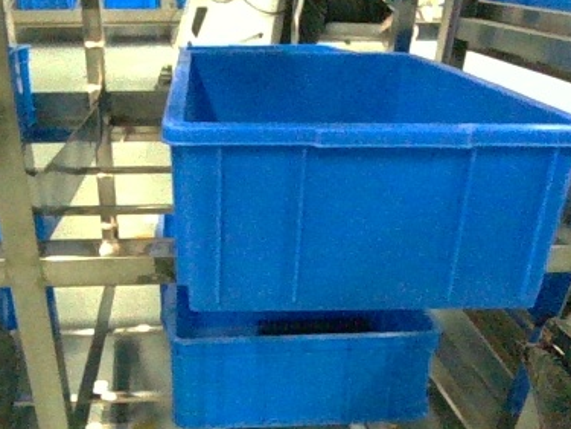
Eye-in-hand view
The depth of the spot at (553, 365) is 9.5 cm.
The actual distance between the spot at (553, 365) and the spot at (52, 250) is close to 62.8 cm.
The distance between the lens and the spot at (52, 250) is 65.1 cm.
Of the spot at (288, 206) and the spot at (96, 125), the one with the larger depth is the spot at (96, 125).
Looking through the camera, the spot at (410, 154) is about 49.6 cm away.
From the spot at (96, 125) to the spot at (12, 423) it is 115.4 cm.
